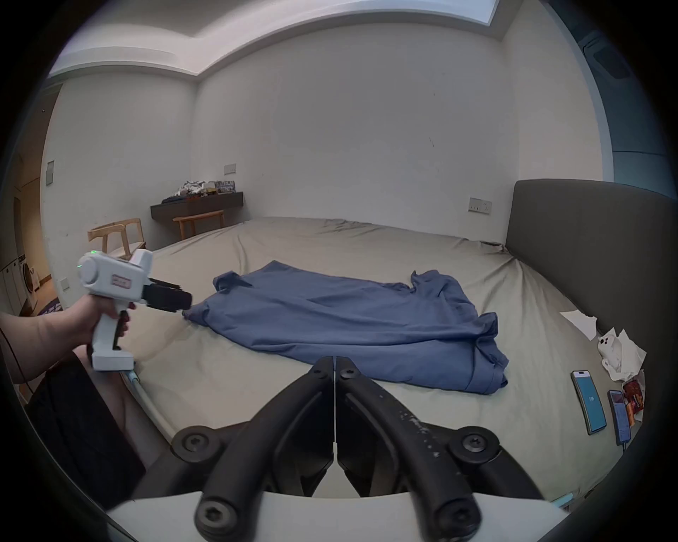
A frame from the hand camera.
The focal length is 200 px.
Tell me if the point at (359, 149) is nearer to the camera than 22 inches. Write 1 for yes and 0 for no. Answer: 0
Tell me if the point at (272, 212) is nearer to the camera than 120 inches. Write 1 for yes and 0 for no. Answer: 1
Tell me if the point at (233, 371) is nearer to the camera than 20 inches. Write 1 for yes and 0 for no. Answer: 1
